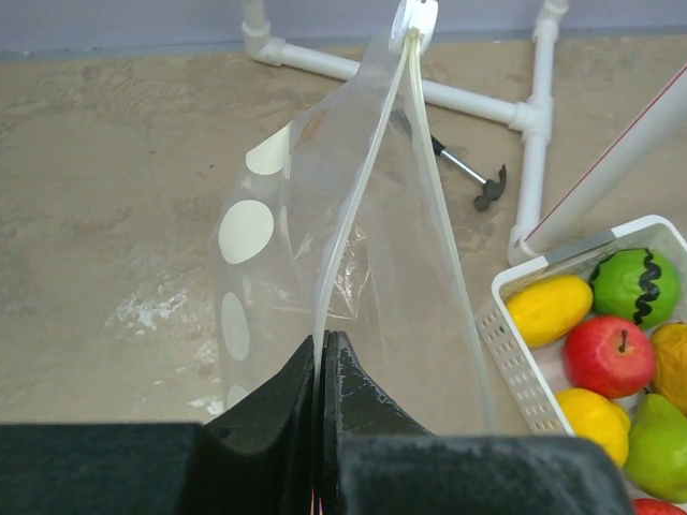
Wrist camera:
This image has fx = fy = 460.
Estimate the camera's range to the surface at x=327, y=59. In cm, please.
57.7 cm from the camera.
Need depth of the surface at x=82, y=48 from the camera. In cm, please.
The camera is 59.4 cm from the surface at x=82, y=48.
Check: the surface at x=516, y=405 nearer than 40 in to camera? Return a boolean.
true
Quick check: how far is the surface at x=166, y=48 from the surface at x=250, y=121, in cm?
Around 16.1 cm.
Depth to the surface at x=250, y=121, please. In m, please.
0.561 m from the camera.
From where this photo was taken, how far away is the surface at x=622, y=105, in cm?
Maybe 61.9 cm.
